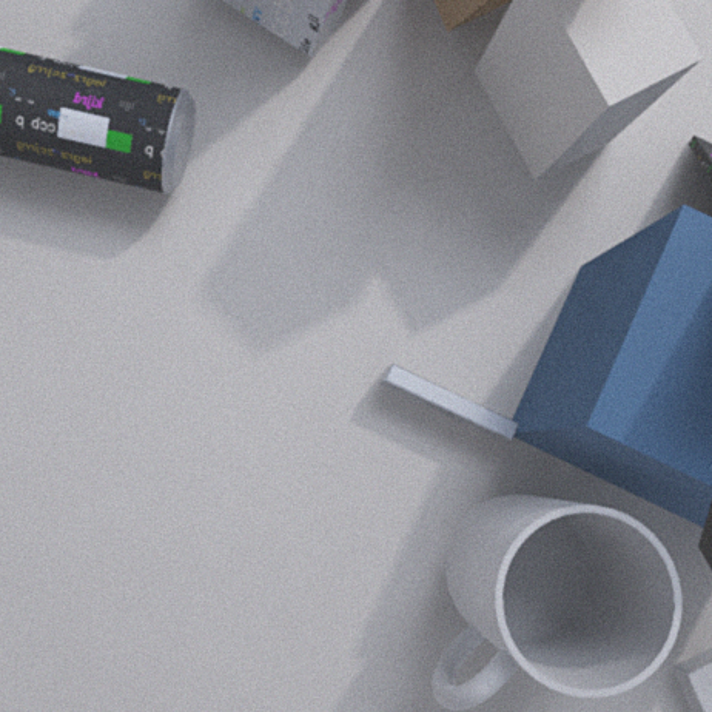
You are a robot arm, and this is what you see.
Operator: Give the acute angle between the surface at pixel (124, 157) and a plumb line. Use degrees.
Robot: 42 deg
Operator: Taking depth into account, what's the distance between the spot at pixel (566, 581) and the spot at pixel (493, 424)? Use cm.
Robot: 9.3 centimetres
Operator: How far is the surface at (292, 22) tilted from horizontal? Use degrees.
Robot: 71 deg
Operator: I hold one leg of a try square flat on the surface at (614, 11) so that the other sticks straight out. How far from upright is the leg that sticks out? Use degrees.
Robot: 0 deg
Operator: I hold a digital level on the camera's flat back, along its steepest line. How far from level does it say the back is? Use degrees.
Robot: 9 deg
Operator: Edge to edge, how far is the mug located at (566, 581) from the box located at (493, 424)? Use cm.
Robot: 2.8 centimetres
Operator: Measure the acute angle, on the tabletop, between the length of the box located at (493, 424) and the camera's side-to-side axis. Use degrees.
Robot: 25 deg
